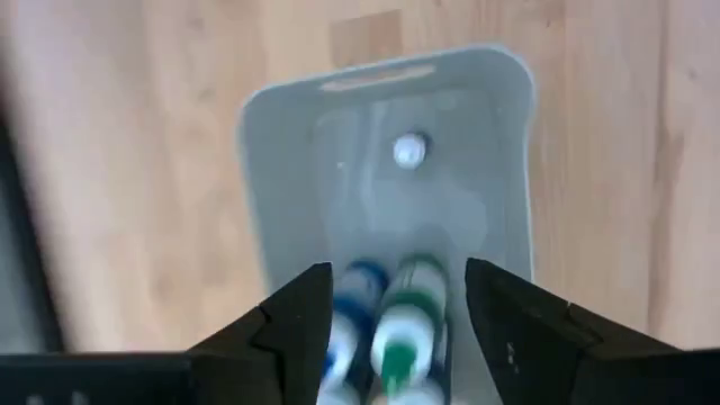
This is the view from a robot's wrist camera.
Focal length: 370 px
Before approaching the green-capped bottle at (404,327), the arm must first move 1 centimetre right and 6 centimetres down.
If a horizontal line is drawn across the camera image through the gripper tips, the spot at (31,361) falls below it.
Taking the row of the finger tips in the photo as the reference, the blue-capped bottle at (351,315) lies below it.
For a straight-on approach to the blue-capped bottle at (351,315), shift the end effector 2 centimetres left and 7 centimetres down.
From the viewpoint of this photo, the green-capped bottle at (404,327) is 18 centimetres away.
